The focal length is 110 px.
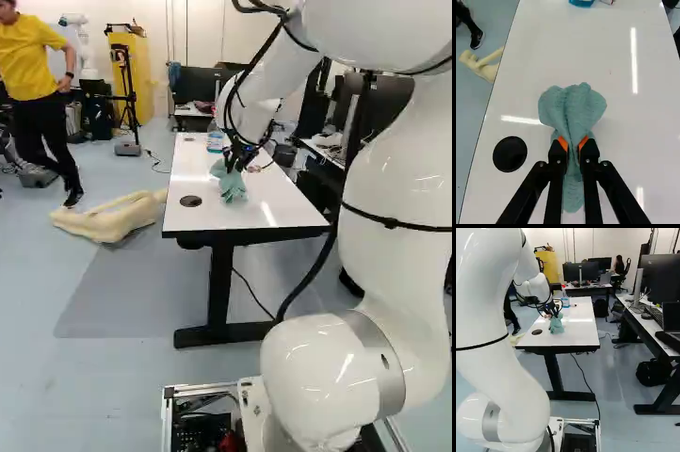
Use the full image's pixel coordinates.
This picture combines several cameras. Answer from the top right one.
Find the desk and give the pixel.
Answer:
(661, 158)

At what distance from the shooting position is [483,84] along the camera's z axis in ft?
4.121

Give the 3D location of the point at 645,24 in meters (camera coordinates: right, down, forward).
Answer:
(0.294, -0.333, 0.417)

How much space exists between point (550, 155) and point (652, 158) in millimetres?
278

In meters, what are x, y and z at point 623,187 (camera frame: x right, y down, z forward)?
(0.049, 0.067, 0.094)

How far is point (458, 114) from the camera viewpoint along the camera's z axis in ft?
3.818

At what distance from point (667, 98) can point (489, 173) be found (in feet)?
1.737

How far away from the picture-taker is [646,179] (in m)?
0.250

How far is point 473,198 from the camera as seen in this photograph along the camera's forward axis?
0.260 metres

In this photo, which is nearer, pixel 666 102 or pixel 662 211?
pixel 662 211

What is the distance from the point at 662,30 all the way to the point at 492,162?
2.317 feet

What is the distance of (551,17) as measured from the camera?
1.448 feet

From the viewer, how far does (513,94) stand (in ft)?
1.135

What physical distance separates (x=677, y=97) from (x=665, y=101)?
0.137ft

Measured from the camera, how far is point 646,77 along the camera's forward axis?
34.5 cm

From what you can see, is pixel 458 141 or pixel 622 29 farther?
pixel 458 141

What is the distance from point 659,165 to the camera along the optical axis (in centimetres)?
26.0

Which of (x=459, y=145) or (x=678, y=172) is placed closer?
(x=678, y=172)
